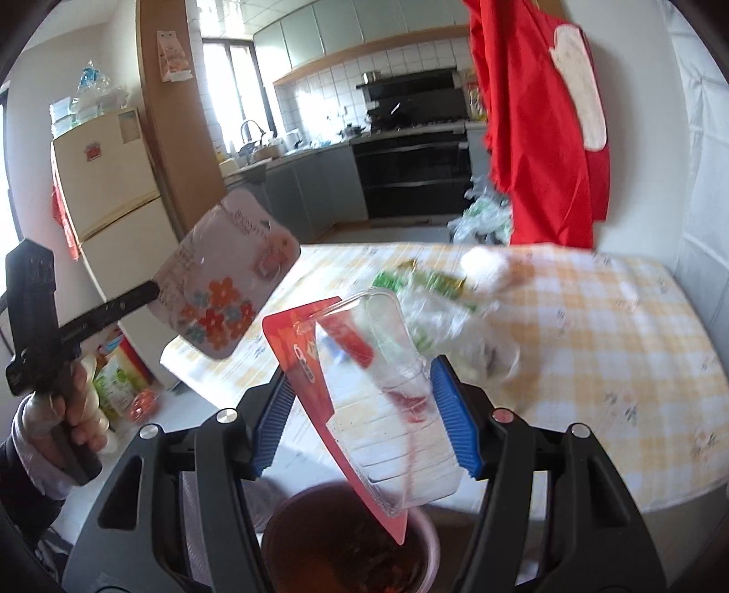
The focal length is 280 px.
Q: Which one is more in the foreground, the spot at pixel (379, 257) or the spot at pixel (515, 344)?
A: the spot at pixel (515, 344)
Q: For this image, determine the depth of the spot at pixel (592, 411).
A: 247 mm
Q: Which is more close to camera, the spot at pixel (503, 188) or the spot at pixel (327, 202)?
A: the spot at pixel (503, 188)
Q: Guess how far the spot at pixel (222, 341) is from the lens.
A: 252 mm
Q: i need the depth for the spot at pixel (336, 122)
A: 2469 mm
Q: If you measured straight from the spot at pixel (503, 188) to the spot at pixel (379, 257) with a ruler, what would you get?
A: 369 mm
